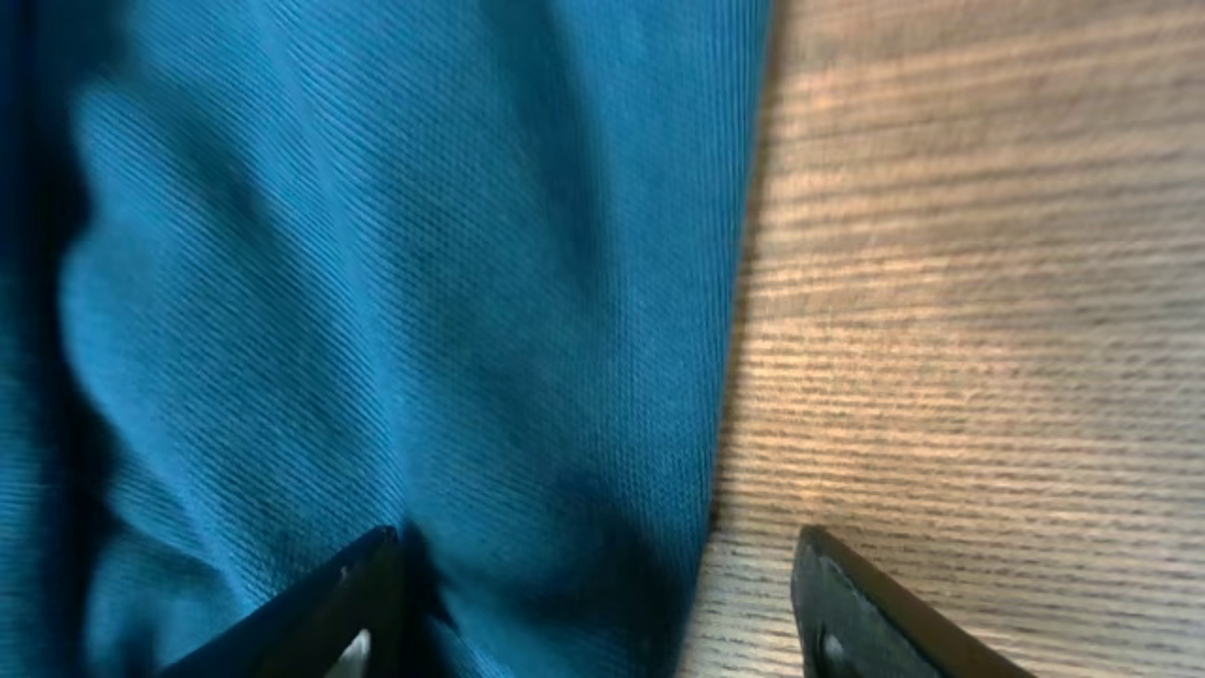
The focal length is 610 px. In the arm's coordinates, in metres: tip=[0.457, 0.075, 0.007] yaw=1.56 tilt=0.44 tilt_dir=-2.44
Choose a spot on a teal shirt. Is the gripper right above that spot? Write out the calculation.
Teal shirt: at (377, 283)
Where the gripper would land: (602, 550)
Gap right in the picture ≈ -0.034 m
Gap up in the picture ≈ 0.042 m
Picture right, in the arm's axes = (cos(yaw), sin(yaw)) = (cos(1.56), sin(1.56)) = (0.011, 1.000)
Picture up, in the arm's axes = (-sin(yaw), cos(yaw)) = (-1.000, 0.011)
Move = gap right × picture right + gap up × picture up = -0.034 × (0.011, 1.000) + 0.042 × (-1.000, 0.011) = (-0.042, -0.034) m
Goal = tip + move = (0.457, 0.075) + (-0.042, -0.034) = (0.415, 0.041) m
Length of the move = √((-0.042)² + (-0.034)²) = 0.054 m
Lined up (within 0.02 m)? 0.054 ≥ 0.02, so no
